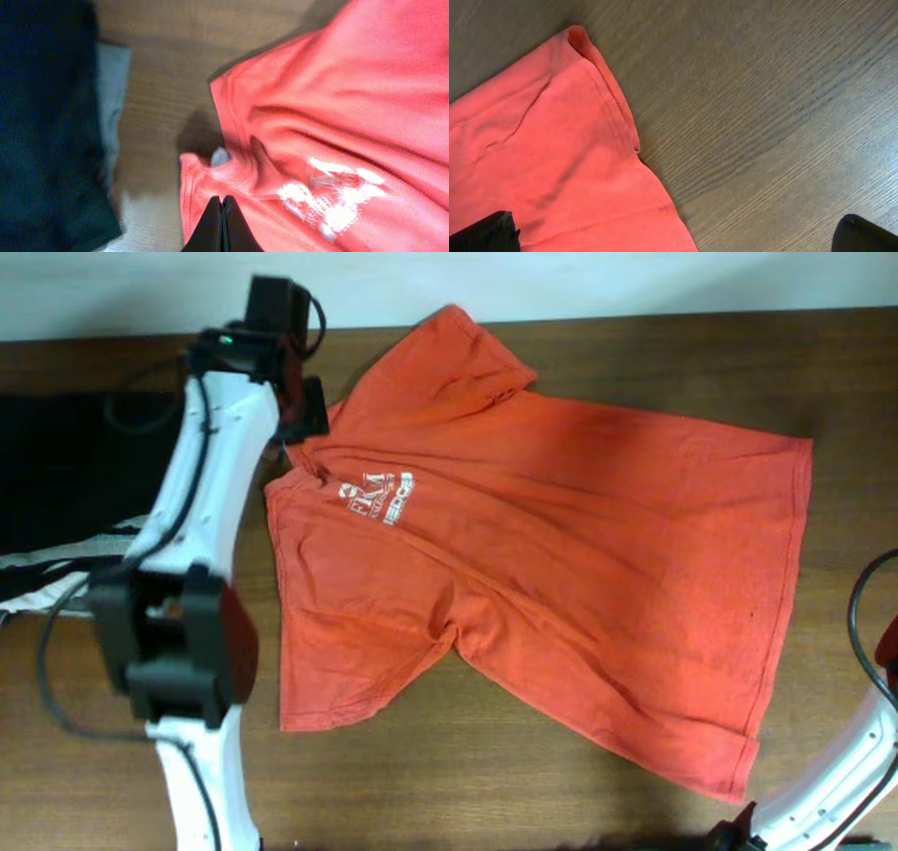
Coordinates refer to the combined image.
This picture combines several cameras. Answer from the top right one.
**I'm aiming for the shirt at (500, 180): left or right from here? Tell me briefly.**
Left!

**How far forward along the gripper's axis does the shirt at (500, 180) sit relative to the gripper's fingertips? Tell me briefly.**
Looks like 20.4 cm.

